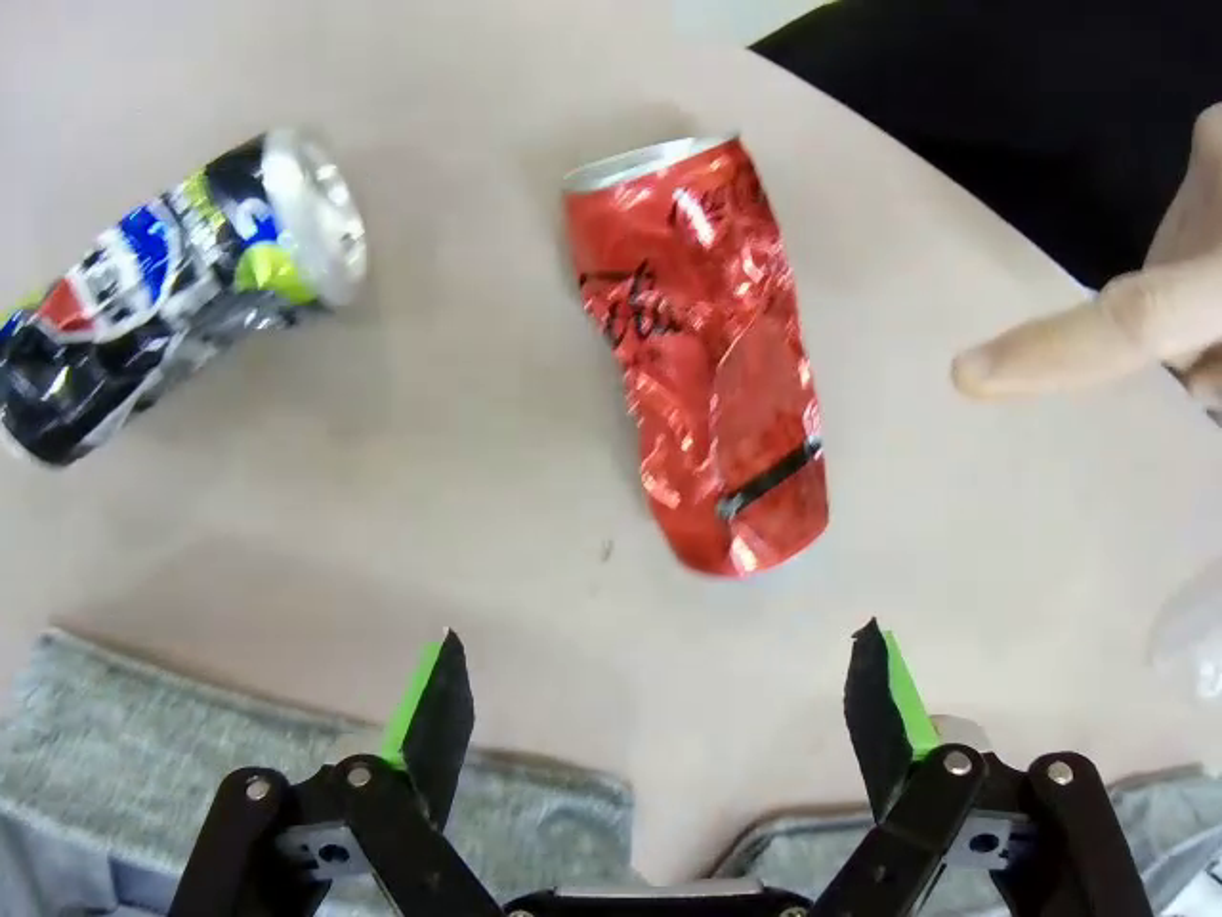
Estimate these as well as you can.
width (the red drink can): 5.2 centimeters
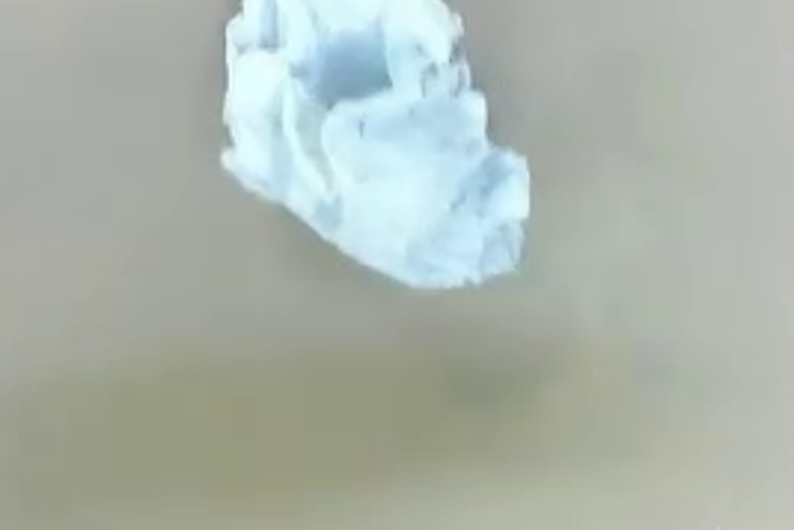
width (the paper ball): 6.2 centimeters
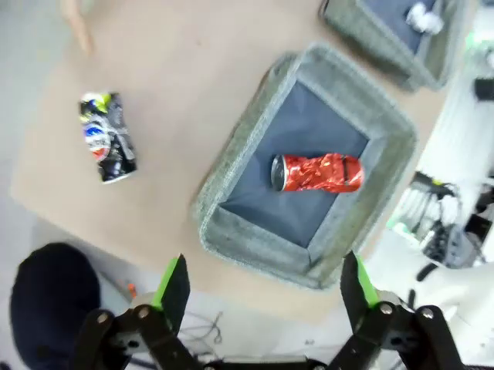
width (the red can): 4.4 centimeters
